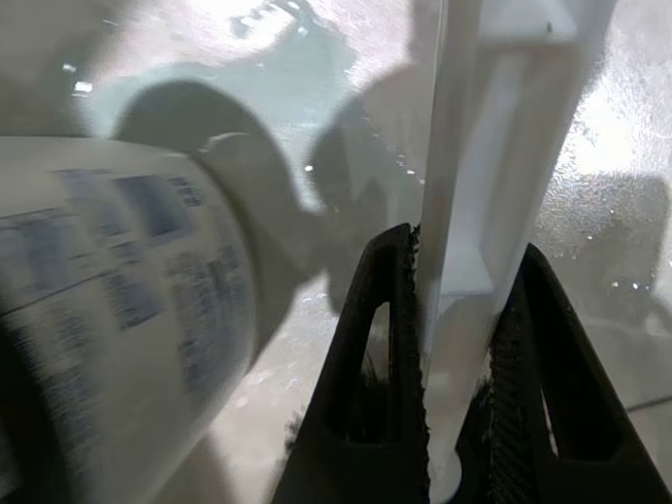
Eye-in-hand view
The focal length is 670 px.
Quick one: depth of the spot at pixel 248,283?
221 millimetres.

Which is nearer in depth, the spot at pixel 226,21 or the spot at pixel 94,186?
The spot at pixel 94,186.

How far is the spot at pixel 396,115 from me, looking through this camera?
230 millimetres.

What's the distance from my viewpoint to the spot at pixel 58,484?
103 millimetres.

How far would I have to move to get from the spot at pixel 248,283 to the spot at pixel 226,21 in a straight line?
89 millimetres.

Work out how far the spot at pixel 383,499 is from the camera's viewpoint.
80 millimetres.

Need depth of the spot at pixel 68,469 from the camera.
106 millimetres.

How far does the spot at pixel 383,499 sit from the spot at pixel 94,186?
103 millimetres.

